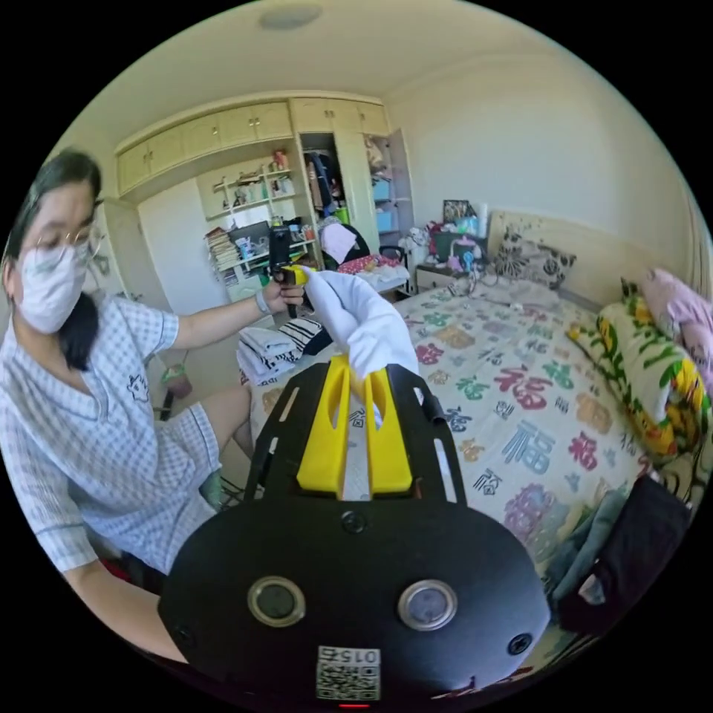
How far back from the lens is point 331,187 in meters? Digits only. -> 1.928
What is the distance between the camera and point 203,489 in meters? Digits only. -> 0.409
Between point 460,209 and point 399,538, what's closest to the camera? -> point 399,538
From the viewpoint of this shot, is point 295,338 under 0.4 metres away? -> no
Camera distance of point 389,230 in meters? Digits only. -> 2.470
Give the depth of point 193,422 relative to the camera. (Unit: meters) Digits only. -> 0.481
